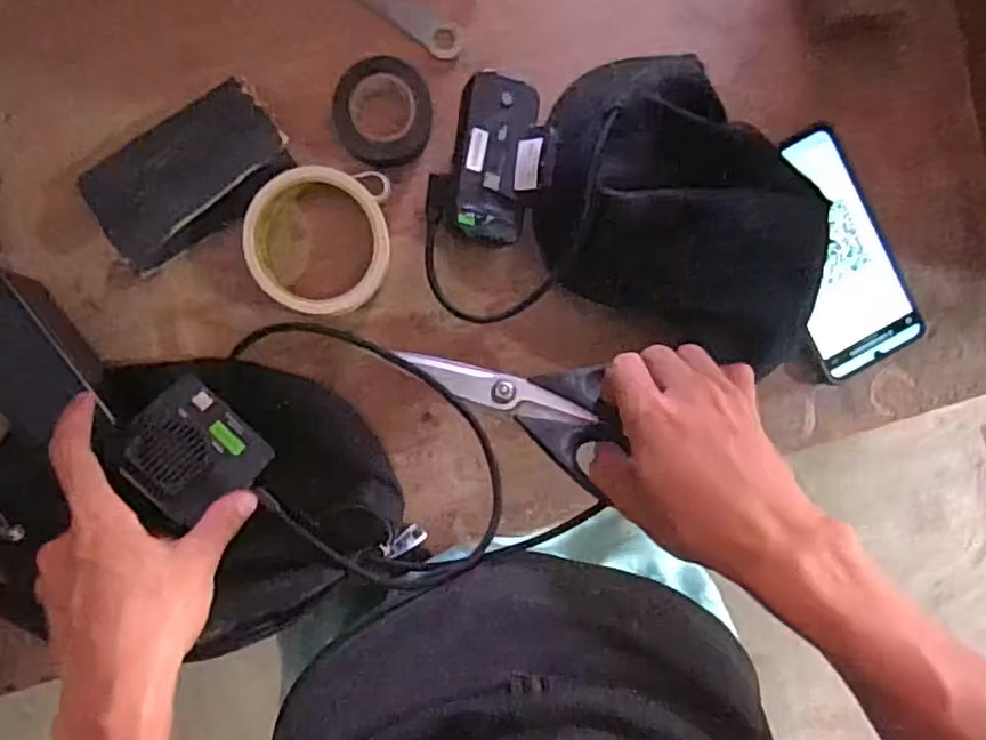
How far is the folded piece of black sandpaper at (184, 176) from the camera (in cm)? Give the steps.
Edges: (102, 231), (275, 123)
Physical size ≈ 13.4 cm
Apparent size = √((275 − 102)² + (231 − 123)²) = 204 px
Focal length ≈ 710 px
Depth = focal length × physical size ÷ apparent size = 710 × 13.4 ÷ 204 = 46.6 cm
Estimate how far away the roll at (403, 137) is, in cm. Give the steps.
Edges: (381, 54), (381, 172)
Physical size ≈ 7.8 cm
Apparent size = 172 − 54 = 118 px
Depth = focal length × physical size ÷ apparent size = 710 × 7.8 ÷ 118 = 46.9 cm
